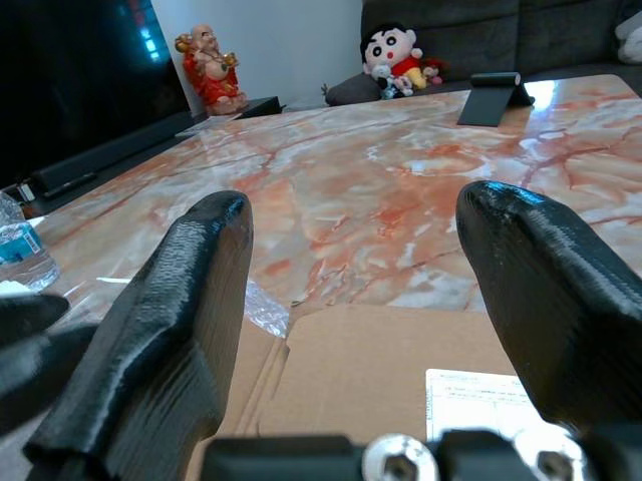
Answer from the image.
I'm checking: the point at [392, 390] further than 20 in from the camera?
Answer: No
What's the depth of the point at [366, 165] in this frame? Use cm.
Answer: 56.2 cm
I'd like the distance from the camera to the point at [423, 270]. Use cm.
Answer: 32.7 cm
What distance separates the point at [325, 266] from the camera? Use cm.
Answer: 36.3 cm
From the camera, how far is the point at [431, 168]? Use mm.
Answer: 502 mm
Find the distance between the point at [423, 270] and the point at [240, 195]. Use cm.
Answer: 25.8 cm
